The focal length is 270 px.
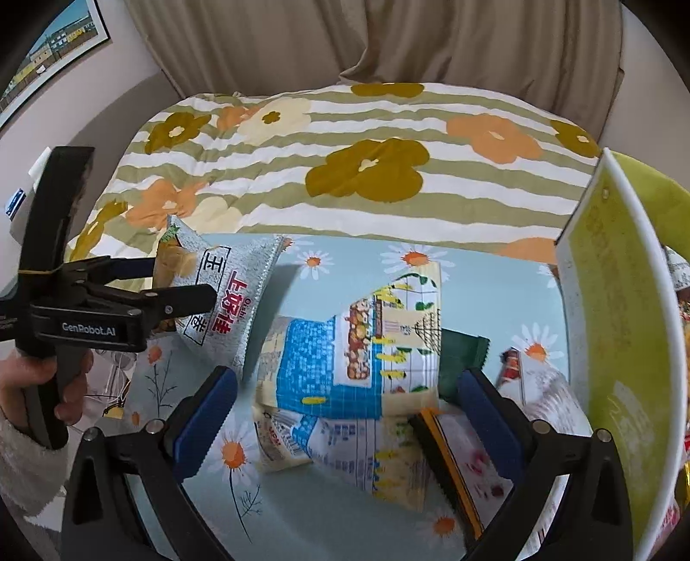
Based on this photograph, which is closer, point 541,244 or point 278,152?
point 541,244

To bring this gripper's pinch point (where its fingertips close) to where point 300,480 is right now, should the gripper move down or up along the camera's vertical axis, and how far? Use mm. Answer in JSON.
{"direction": "down", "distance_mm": 78}

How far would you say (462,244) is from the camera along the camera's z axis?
38.3 centimetres

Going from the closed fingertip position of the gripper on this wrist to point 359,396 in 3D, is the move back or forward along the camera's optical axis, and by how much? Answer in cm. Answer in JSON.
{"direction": "back", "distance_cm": 3.8}

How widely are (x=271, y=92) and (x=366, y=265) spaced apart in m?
1.171

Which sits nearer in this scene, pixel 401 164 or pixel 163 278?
pixel 163 278

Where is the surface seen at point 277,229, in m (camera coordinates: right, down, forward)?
(-0.115, -0.111, 0.432)

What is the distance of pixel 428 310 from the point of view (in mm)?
99

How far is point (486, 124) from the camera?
53.0cm

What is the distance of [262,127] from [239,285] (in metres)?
0.724

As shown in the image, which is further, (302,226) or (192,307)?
(302,226)

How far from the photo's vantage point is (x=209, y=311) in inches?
5.90

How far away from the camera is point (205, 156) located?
66.0 centimetres

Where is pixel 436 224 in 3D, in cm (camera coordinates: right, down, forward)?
(14.8, -11.5, 40.3)

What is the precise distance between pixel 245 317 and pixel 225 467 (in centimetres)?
10.8

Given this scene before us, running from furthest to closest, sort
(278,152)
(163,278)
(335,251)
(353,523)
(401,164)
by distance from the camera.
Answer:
(278,152), (401,164), (335,251), (163,278), (353,523)

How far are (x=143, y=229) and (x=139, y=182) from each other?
9.71 inches

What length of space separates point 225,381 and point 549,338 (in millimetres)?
187

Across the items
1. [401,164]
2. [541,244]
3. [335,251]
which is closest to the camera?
[335,251]

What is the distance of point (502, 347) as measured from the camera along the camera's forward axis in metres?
0.142

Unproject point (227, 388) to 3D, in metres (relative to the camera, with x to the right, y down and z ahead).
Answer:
(-0.048, 0.038, 0.095)

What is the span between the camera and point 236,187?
0.534 metres

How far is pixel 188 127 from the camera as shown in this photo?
70.1cm

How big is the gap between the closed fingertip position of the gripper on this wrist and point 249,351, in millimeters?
83

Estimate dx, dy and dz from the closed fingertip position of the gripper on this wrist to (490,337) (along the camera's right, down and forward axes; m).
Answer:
(0.090, -0.010, 0.018)

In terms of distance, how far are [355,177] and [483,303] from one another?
404 mm

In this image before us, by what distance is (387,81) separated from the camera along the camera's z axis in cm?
78.3
